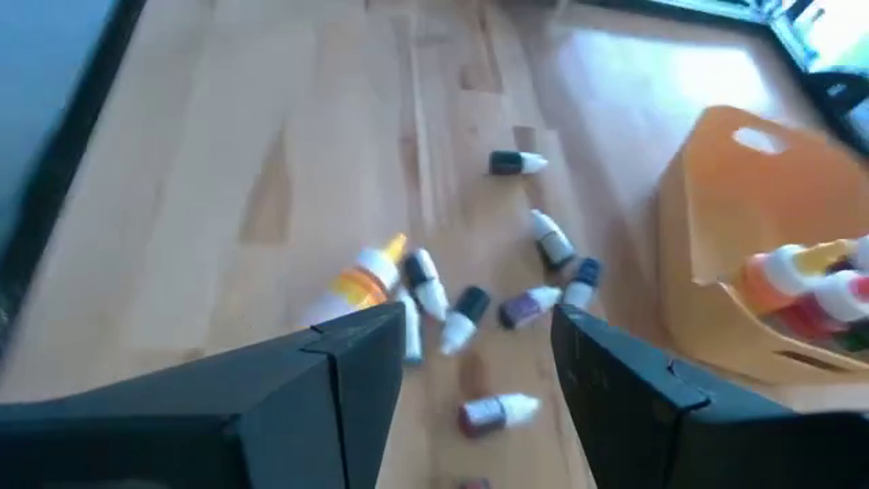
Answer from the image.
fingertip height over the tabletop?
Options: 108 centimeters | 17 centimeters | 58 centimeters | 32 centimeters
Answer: 17 centimeters
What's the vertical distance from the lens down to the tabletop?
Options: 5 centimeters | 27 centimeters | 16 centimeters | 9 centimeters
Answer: 27 centimeters
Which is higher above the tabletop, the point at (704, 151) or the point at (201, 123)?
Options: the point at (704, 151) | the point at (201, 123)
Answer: the point at (704, 151)
